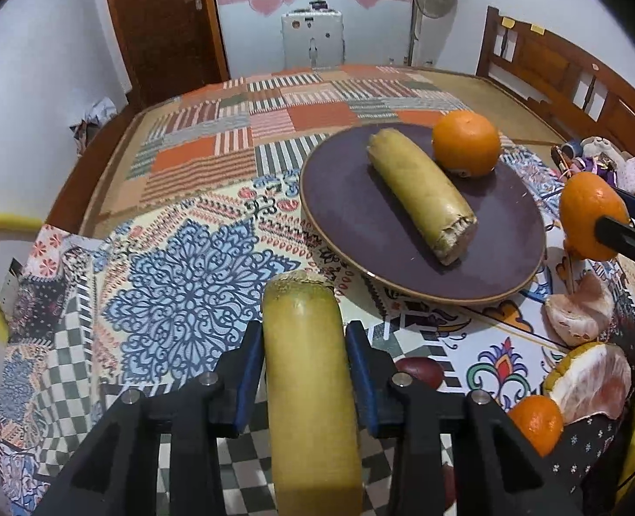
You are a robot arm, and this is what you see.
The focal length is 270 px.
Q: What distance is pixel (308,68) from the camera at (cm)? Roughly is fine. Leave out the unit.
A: 97
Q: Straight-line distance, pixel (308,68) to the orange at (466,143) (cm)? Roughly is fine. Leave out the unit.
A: 111
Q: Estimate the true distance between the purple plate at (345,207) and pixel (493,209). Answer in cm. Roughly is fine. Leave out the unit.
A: 12
